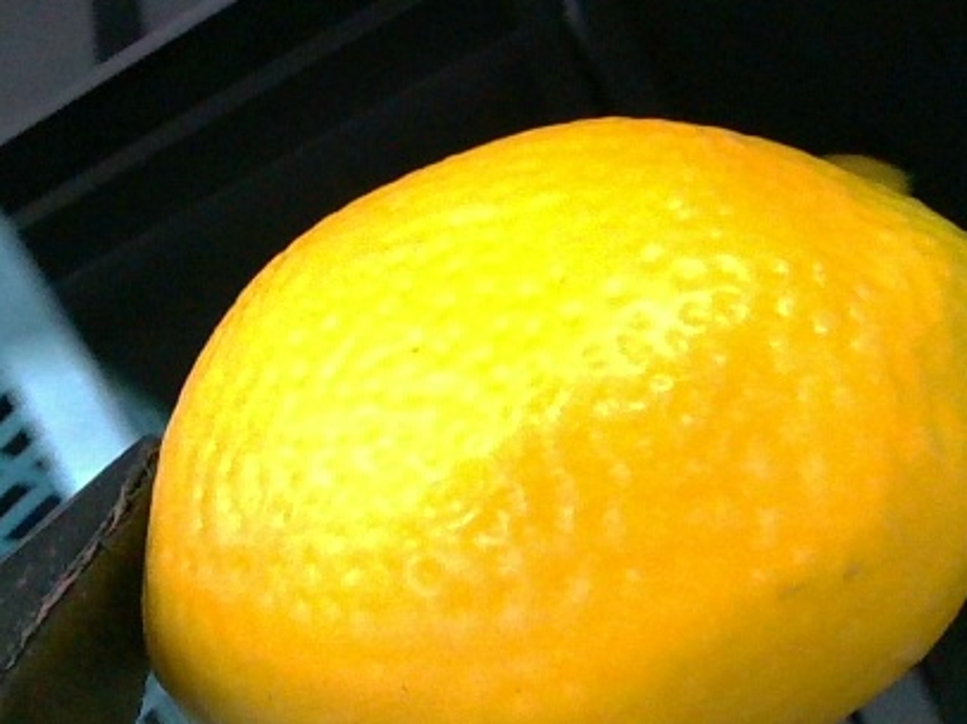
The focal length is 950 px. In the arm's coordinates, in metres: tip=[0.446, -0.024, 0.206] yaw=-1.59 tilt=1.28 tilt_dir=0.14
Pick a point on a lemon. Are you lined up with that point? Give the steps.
Lemon: at (594, 458)
Going straight down, the gripper lands at: (530, 474)
Error right in the picture: about 0.016 m
Error up in the picture: about -0.017 m
Picture right, in the arm's axes = (cos(yaw), sin(yaw)) = (cos(-1.59), sin(-1.59)) = (-0.019, -1.000)
Picture up, in the arm's axes = (-sin(yaw), cos(yaw)) = (1.000, -0.019)
Move = error right * picture right + error up * picture up = 0.016 * (-0.019, -1.000) + (-0.017) * (1.000, -0.019) = (-0.017, -0.016) m
Target = tip + move = (0.446, -0.024) + (-0.017, -0.016) = (0.429, -0.040) m
Length of the move = sqrt((-0.017)^2 + (-0.016)^2) = 0.023 m
Lined up (within 0.02 m)? 0.023 >= 0.02, so no
